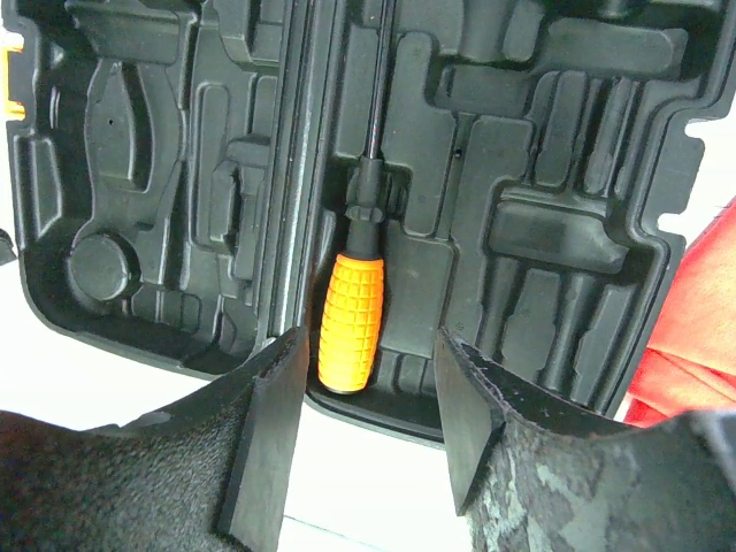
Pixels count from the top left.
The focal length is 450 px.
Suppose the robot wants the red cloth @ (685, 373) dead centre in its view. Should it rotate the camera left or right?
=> right
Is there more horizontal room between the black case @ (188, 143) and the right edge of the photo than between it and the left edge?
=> yes
